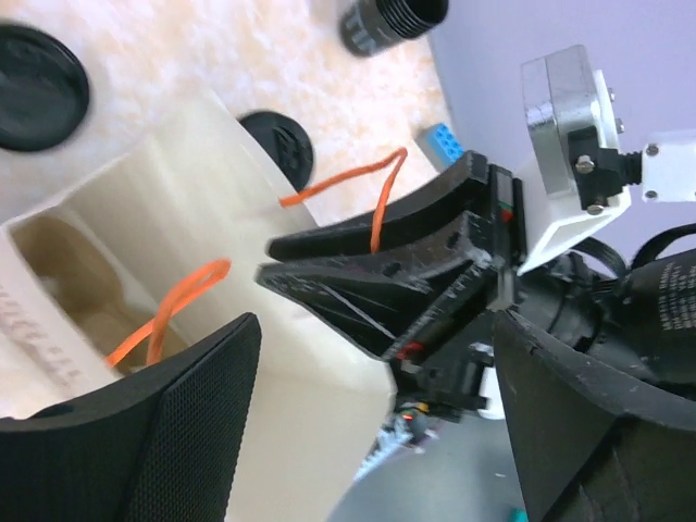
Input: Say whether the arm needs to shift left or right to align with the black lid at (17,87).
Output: left
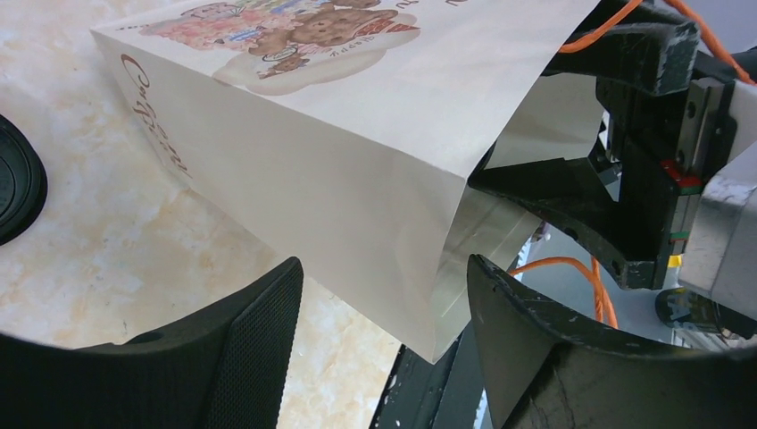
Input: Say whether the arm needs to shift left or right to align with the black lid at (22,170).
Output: left
